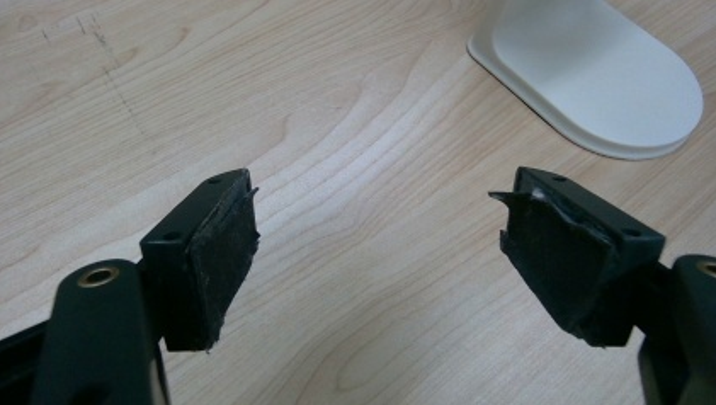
The distance between the lens and pixel (x=441, y=43) is 23.5 centimeters.
The camera is separated from pixel (x=471, y=366) by 15.4 centimeters.
Pixel (x=470, y=131) lies at roughly 20.6 centimeters from the camera.
Taking pixel (x=456, y=288) as the reference, pixel (x=43, y=108) is farther away by 2.9 centimeters.
The distance separating pixel (x=470, y=131) and pixel (x=456, y=288) is roughly 8.9 centimeters.
